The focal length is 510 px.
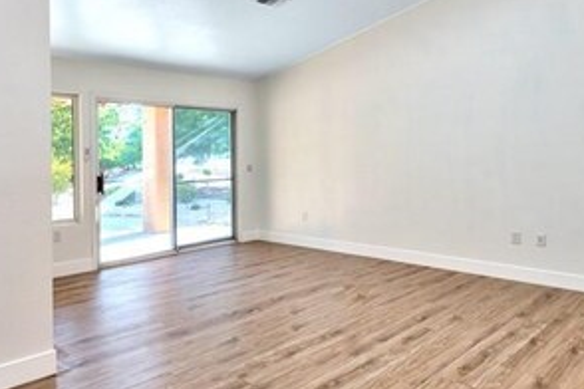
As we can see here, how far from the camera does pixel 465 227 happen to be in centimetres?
627

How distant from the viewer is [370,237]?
6.99 metres

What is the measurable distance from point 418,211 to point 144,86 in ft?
12.3

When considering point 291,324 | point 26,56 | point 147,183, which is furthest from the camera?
point 147,183

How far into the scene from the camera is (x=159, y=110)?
6944mm

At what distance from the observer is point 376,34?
667 cm

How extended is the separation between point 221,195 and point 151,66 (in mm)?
2335

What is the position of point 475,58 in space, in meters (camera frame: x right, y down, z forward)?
(1.92, -1.51, 6.00)

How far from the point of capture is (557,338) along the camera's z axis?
4.24 meters

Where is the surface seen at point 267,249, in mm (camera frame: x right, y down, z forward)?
(-435, 757, 7462)

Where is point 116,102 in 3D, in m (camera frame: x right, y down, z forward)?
(-2.26, -1.18, 6.14)

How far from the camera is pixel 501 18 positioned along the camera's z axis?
580cm

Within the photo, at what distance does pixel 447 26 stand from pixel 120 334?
483 cm

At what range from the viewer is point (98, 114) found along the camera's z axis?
5.94m

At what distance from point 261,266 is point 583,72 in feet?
12.6

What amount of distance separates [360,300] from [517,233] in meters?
2.04

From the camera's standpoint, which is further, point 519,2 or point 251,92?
point 251,92

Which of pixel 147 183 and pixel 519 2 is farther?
pixel 147 183

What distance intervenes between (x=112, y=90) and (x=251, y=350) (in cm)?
390

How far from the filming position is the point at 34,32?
109 inches

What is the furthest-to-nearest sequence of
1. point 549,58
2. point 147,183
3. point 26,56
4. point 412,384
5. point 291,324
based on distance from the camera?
point 147,183 > point 549,58 > point 291,324 > point 412,384 > point 26,56

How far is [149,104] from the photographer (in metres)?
6.54

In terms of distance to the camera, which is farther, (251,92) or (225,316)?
(251,92)
